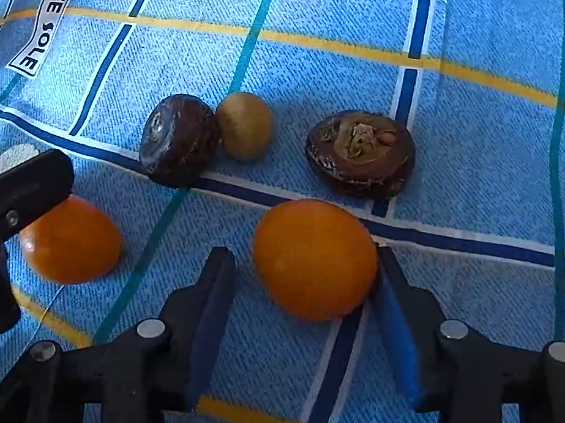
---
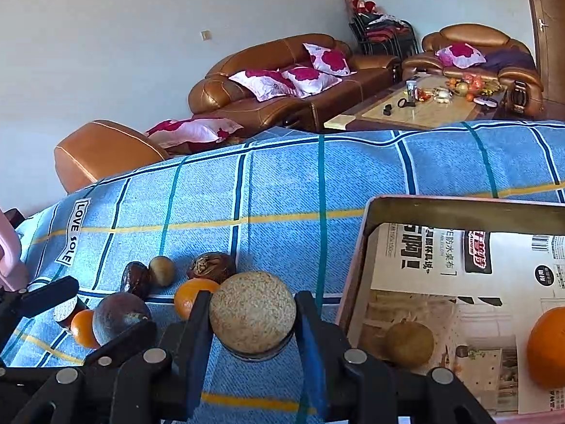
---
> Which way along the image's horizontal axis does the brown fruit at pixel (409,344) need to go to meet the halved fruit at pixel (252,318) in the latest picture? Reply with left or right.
left
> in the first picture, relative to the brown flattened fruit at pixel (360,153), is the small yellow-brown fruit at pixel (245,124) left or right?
left
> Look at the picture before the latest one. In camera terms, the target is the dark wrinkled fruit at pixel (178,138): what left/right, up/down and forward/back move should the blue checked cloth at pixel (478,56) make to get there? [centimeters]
12.9 centimetres left, then 4.1 centimetres down, then 2.4 centimetres back
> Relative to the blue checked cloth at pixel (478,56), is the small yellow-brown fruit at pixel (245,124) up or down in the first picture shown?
down
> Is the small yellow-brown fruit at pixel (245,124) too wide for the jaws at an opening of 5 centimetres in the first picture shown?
no
